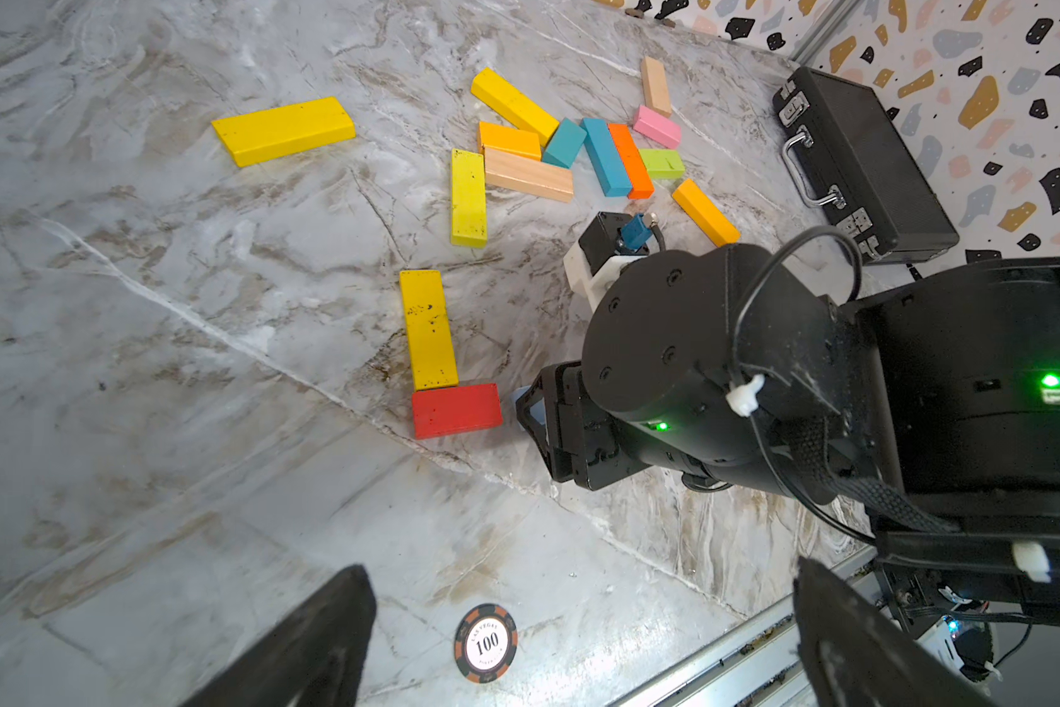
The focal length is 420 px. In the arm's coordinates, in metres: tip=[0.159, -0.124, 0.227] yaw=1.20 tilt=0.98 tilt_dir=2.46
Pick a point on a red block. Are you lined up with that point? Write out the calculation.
Red block: pixel (453, 409)
Going straight down, the gripper lands at: (443, 568)
Offset right in the picture ~ -0.007 m (as if seen from straight overhead; perspective puts the point's pixel right of the landing spot)
Offset up in the picture ~ 0.094 m
Picture right, in the arm's axes = (cos(yaw), sin(yaw)) = (cos(1.20), sin(1.20)) = (0.362, 0.932)
Picture up, in the arm's axes = (-sin(yaw), cos(yaw)) = (-0.932, 0.362)
Move = offset right * picture right + offset up * picture up = -0.007 * (0.362, 0.932) + 0.094 * (-0.932, 0.362) = (-0.090, 0.028) m
Target = tip + move = (0.159, -0.124) + (-0.090, 0.028) = (0.069, -0.096) m
Distance to move = sqrt((-0.090)**2 + 0.028**2) = 0.094 m
Lined up (within 0.02 m)? 0.094 >= 0.02, so no
